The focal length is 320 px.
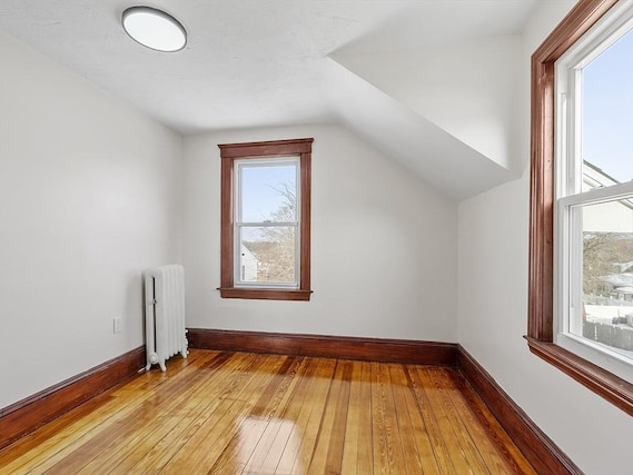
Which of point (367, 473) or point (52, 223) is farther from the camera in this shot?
point (52, 223)

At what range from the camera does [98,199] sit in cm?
234

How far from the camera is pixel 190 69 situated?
211cm

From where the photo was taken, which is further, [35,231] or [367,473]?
[35,231]

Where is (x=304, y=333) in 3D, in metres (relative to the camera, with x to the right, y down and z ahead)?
(-0.13, 0.95, 3.17)

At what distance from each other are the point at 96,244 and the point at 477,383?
2.99 meters

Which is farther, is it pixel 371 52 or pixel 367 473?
pixel 371 52

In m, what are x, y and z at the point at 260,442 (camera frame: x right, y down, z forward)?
(-0.31, 1.14, 1.77)

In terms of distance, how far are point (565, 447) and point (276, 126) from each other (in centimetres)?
308

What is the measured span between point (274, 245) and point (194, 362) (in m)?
1.35

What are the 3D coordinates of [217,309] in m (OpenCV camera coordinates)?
(-1.05, 0.76, 3.33)

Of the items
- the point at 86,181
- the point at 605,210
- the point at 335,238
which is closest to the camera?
the point at 605,210

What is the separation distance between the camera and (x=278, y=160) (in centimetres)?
331

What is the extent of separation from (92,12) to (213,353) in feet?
9.27

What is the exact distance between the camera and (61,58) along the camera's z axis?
1984 millimetres

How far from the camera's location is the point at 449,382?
8.46 ft

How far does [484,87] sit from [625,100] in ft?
2.66

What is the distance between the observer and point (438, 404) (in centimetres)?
222

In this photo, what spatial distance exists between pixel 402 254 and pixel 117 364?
2.59 meters

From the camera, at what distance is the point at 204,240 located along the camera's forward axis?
133 inches

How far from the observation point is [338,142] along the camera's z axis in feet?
10.3

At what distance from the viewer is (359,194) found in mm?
3091

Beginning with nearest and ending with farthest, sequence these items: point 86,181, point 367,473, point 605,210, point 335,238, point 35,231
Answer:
point 605,210 → point 367,473 → point 35,231 → point 86,181 → point 335,238
